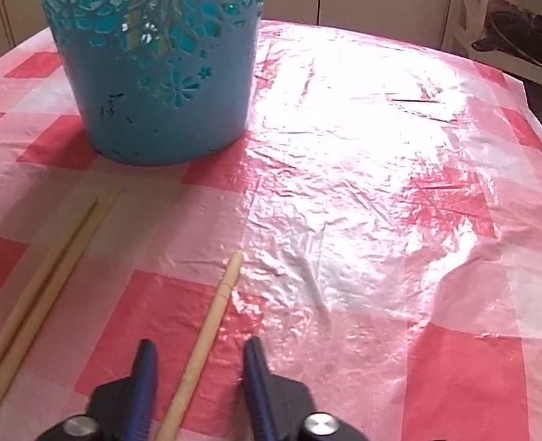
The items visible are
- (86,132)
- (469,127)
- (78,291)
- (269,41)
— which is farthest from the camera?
(269,41)

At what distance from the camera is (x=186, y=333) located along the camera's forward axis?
131 millimetres

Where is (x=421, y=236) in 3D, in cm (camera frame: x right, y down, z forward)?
(7.1, 0.6, 17.5)

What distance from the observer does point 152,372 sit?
0.342 ft

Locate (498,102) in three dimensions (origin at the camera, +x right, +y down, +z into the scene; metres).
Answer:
(0.208, -0.107, 0.298)

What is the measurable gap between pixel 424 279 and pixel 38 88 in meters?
0.303

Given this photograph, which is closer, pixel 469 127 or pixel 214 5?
pixel 214 5

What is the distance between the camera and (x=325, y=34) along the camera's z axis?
362 mm

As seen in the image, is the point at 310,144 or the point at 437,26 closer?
the point at 310,144

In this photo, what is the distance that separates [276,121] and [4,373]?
19.9cm

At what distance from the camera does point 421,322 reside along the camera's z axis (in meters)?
0.141

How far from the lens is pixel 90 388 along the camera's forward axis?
111 mm

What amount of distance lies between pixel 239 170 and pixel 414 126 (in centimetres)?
12.8

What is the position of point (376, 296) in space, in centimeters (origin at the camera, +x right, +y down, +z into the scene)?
(4.2, 2.9, 14.8)

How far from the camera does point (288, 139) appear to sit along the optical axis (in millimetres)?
224

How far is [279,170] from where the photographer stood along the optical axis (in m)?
0.202

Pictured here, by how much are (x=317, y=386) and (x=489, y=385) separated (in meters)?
0.068

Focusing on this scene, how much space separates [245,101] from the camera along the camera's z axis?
21.0 cm

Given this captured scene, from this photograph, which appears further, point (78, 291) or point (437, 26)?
point (437, 26)

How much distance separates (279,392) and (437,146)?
198 millimetres

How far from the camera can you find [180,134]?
19.0 cm

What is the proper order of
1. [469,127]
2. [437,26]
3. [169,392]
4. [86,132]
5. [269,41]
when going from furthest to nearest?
[437,26] > [269,41] > [469,127] > [86,132] > [169,392]

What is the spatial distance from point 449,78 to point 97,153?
0.975 ft
